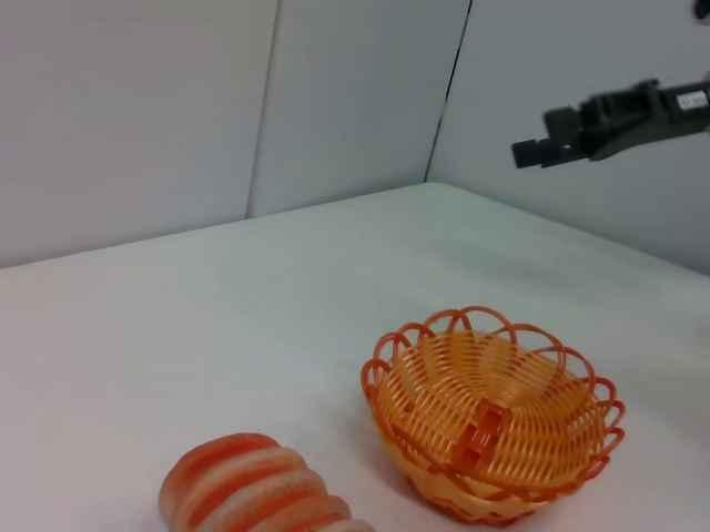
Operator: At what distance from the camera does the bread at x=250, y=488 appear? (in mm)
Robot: Looks like 243 millimetres.
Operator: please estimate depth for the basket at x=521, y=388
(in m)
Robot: The basket at x=521, y=388 sits about 0.401 metres away.
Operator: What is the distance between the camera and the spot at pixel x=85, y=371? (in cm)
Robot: I'd estimate 36.5 centimetres.
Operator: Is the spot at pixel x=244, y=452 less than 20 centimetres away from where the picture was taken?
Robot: No.
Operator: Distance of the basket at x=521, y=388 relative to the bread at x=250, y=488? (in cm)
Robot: The distance is about 21.0 centimetres.
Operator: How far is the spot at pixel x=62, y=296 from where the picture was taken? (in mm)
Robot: Roughly 434 millimetres from the viewpoint.
